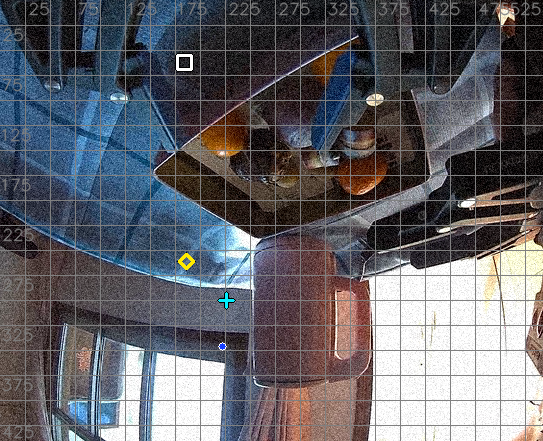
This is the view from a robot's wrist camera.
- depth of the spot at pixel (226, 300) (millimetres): 1151
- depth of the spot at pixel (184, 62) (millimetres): 145
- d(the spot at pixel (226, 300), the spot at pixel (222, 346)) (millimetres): 233
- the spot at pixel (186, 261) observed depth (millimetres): 379
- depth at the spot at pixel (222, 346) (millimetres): 1062
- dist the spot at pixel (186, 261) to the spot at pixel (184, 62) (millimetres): 306
